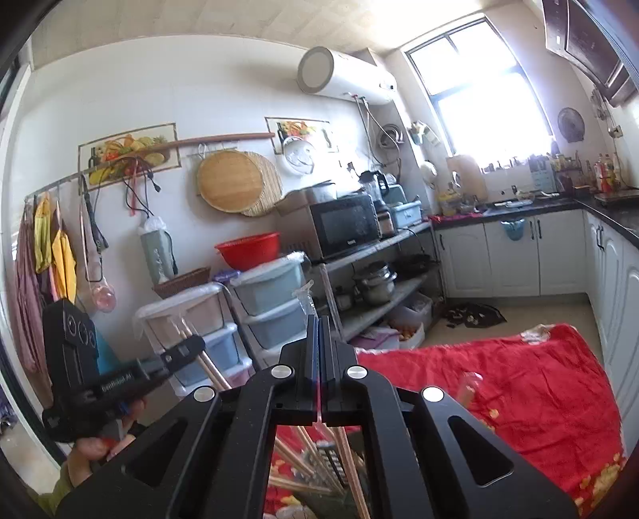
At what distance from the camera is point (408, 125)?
1.956 metres

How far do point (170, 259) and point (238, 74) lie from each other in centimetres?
134.0

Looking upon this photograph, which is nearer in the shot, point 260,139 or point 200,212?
point 200,212

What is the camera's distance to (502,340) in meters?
0.450

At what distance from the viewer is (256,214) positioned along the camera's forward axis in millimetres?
1295

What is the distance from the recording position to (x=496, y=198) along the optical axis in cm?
171.9

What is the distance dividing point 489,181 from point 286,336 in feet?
6.988

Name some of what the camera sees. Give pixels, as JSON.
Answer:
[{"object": "thin clear wrapper", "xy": [305, 303]}]

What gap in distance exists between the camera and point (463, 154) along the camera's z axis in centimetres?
181.9

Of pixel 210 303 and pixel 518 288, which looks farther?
pixel 518 288

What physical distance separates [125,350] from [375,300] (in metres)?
1.361

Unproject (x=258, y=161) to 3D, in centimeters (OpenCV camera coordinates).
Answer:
(-34.0, -59.2, 131.9)

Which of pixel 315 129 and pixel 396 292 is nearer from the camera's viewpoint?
pixel 396 292

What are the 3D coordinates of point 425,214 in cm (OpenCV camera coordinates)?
(94.4, -42.0, 197.7)

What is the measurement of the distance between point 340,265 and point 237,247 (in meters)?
0.468

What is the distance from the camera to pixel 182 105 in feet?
3.462

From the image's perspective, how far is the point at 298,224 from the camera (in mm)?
1186

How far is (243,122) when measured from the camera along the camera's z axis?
128.9 centimetres
